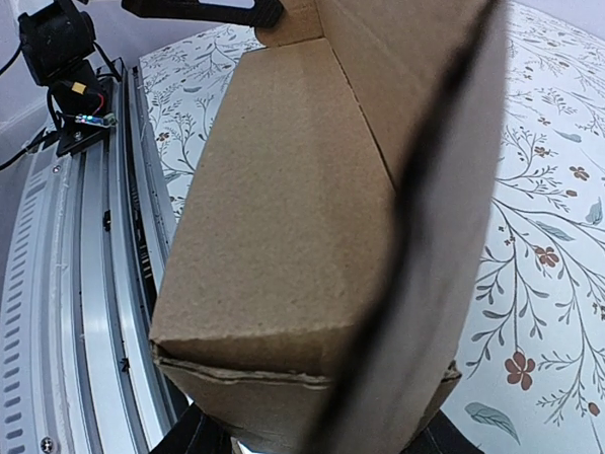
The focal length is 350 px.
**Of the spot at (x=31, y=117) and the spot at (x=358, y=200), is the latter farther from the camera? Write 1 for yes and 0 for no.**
0

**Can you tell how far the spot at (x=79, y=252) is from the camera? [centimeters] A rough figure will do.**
approx. 22 cm

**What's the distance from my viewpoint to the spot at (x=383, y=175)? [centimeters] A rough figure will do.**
approx. 7 cm

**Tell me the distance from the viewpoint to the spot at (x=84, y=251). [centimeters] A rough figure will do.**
approx. 22 cm

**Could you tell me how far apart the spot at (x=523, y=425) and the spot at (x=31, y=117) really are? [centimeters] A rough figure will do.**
approx. 70 cm

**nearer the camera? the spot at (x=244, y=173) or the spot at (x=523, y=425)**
the spot at (x=244, y=173)

